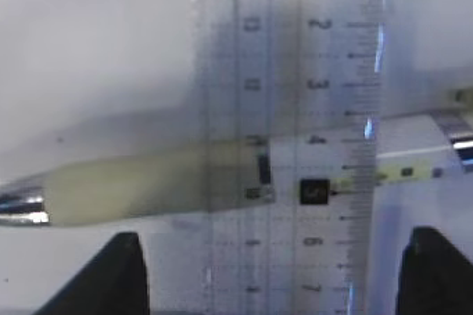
- end effector line-up move for the yellow-green pen at (178, 183) (inches; use signs: + is left and down): +0.6, -0.5
